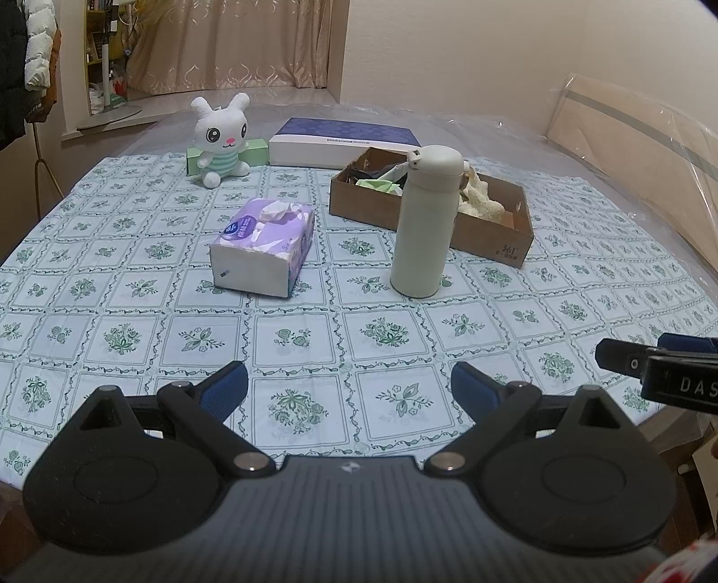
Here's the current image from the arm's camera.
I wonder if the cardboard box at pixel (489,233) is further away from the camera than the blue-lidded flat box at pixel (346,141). no
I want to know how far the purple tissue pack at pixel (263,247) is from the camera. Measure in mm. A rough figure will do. 359
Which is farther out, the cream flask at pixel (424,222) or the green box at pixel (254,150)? green box
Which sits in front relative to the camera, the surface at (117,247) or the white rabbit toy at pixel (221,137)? surface at (117,247)
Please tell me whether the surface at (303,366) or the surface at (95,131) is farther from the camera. surface at (95,131)
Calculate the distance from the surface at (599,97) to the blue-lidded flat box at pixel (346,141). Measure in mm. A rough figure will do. 1494
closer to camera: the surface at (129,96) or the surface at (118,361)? surface at (118,361)
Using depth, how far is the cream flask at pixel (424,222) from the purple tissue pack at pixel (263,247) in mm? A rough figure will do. 179
